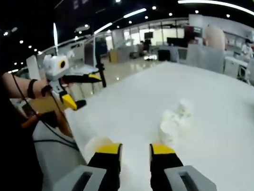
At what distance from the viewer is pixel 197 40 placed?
206.9cm

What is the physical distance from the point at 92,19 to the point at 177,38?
4.42 metres

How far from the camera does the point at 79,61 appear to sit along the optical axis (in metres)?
5.11

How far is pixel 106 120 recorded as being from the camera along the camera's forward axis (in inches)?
16.73

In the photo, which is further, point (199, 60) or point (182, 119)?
point (199, 60)

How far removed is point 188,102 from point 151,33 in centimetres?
483.7

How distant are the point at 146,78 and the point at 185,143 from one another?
581mm

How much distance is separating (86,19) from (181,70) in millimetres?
5405

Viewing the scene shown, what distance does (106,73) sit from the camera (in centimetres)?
402.1

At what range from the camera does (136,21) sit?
15.750 ft

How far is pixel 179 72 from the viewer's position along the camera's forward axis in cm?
80.1

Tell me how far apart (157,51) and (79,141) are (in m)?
4.73

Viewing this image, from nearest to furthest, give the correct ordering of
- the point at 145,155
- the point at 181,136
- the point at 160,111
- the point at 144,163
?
the point at 144,163 → the point at 145,155 → the point at 181,136 → the point at 160,111

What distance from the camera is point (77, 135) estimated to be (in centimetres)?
36.7

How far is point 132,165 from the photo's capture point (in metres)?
0.23

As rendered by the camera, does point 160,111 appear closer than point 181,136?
No

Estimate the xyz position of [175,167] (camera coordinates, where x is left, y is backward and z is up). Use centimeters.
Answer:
(-3.7, -5.8, -5.7)

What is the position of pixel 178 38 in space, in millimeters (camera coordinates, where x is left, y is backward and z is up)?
(-2366, -3719, 2704)

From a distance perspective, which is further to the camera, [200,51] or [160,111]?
[200,51]

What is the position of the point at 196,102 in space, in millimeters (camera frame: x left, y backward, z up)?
(-339, -408, -33)

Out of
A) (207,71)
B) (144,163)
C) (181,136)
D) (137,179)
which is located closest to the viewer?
(137,179)

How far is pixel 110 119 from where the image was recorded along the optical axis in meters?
0.43

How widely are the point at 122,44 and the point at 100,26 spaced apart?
1948 millimetres
